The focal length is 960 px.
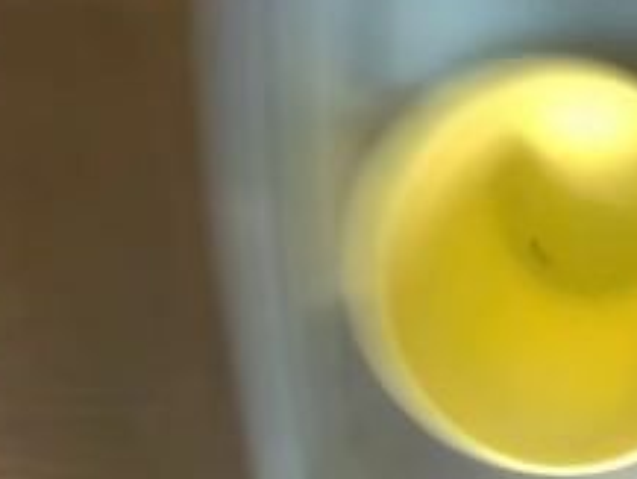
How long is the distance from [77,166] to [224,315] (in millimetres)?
64

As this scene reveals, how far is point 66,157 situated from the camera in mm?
315

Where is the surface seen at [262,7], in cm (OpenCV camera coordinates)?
(-1.5, -6.7, 28.5)

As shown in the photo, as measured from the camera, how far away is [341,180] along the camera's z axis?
28.6 cm

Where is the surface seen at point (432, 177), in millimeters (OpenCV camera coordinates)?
(25, -13, 207)

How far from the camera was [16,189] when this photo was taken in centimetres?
32.2

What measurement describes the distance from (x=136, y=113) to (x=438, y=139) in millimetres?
127

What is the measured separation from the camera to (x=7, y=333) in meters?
0.332

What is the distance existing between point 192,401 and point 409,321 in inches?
5.45

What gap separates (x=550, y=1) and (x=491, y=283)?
8.5cm

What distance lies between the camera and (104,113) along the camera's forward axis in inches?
12.12

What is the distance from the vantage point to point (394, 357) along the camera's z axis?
186 millimetres

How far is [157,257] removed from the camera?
1.018ft

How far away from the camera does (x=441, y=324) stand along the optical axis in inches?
8.03

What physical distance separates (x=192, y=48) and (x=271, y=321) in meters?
0.085

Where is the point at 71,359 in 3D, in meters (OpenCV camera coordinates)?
(-0.075, 0.038, 0.326)

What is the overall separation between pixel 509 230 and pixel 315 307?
76 millimetres

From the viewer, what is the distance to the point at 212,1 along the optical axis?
0.290 m
